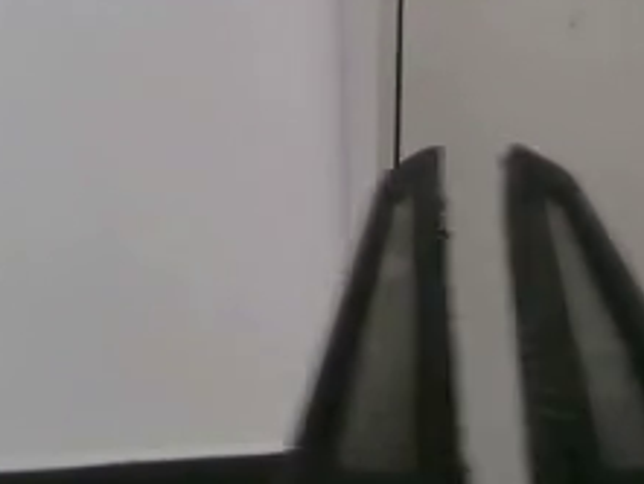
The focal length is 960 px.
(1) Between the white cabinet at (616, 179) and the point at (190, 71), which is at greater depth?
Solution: the point at (190, 71)
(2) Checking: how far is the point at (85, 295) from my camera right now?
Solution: 37.3 in
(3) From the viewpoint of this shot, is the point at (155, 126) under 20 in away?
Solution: no
